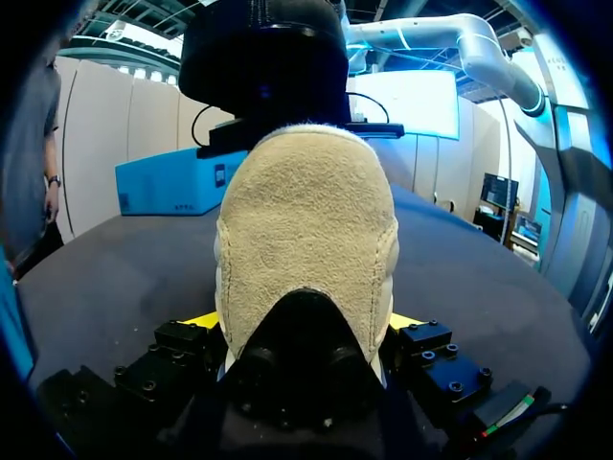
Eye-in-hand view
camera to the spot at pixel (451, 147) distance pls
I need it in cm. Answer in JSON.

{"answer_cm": 165.7}

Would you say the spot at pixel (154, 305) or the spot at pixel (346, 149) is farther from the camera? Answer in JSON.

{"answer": "spot at pixel (154, 305)"}

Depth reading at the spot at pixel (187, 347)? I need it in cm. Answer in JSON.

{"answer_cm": 6.5}

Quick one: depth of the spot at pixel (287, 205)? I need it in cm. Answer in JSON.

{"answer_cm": 7.5}

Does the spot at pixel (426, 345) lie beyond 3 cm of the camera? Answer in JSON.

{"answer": true}

